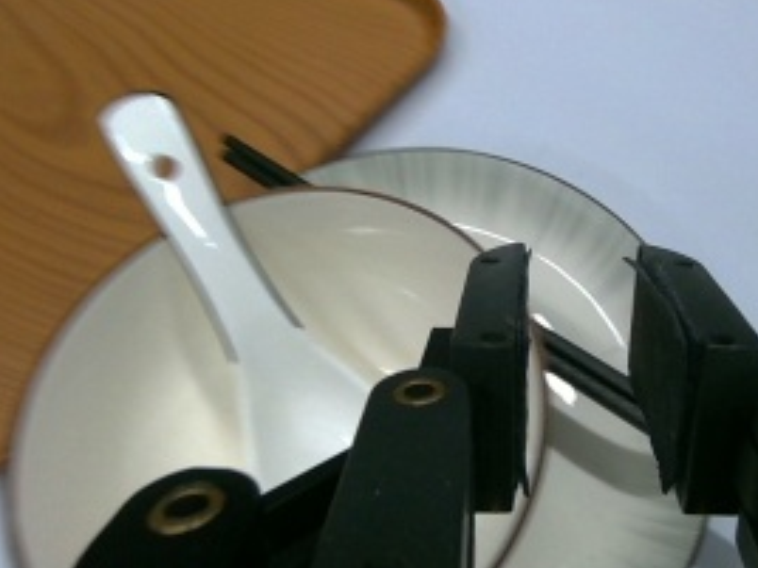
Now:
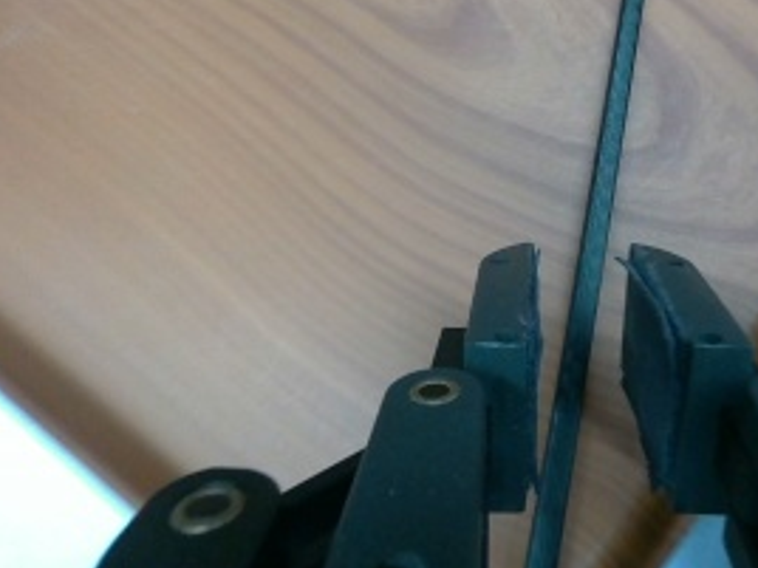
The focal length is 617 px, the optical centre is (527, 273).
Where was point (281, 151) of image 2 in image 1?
out of view
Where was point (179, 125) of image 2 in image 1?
out of view
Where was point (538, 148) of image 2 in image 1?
[95, 189]
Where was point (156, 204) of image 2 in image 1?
out of view
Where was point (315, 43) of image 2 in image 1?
out of view
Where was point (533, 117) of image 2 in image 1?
[96, 173]
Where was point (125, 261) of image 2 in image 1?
out of view
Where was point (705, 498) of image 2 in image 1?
on the gripper
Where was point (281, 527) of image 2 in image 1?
on the gripper
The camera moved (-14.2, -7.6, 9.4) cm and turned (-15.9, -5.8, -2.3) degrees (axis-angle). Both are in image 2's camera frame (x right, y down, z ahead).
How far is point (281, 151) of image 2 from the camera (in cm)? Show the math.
In image 1: out of view, so can't triangulate
Estimated depth ≈ 13.8 cm
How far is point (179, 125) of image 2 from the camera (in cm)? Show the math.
In image 1: out of view, so can't triangulate
Estimated depth ≈ 13.9 cm
